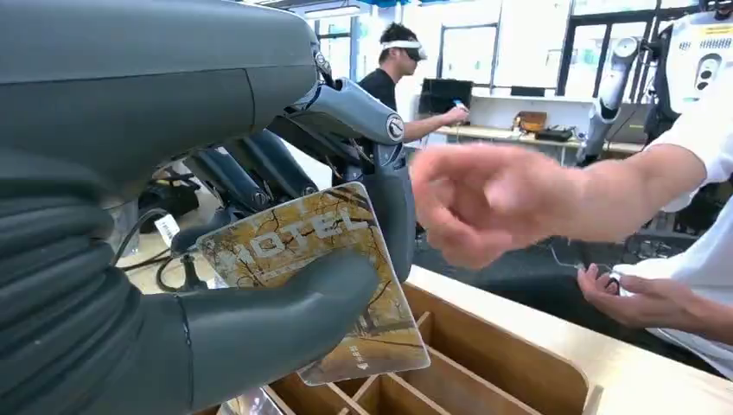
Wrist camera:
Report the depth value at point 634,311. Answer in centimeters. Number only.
52.4
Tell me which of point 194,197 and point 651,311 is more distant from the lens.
point 194,197
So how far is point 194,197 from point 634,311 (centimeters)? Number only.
83.0
